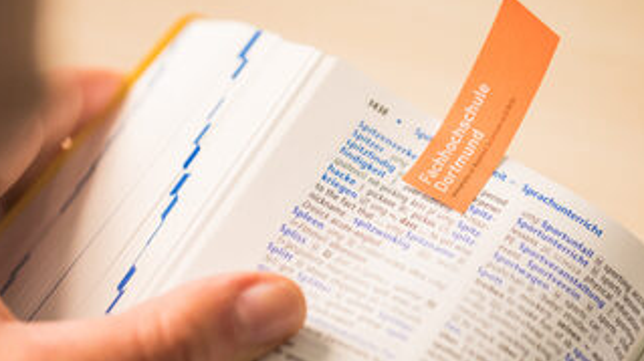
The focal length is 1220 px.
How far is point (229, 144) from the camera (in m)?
0.358
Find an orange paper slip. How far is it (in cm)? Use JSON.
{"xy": [487, 107], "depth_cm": 37.1}
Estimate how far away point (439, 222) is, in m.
0.354
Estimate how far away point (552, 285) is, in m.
0.349
